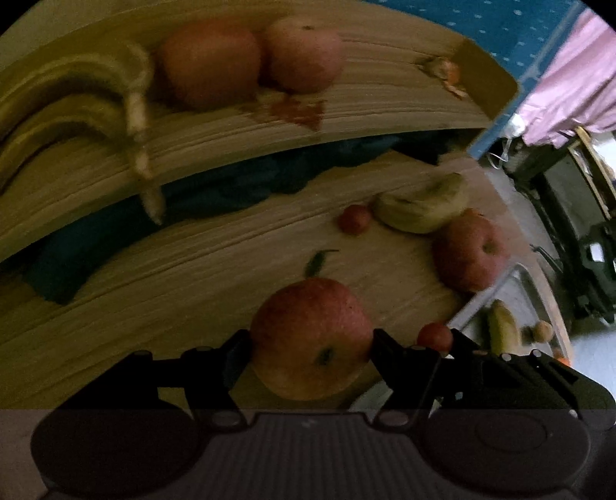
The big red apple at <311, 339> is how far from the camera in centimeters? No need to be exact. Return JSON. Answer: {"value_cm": 12}
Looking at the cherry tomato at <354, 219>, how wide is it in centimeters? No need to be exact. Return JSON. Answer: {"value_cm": 3}
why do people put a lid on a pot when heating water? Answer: The lid traps heat and steam, so the water boils faster.
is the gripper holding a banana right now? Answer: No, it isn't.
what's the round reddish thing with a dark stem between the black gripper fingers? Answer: It looks like a pomegranate or an apple.
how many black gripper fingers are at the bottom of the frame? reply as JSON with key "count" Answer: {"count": 2}
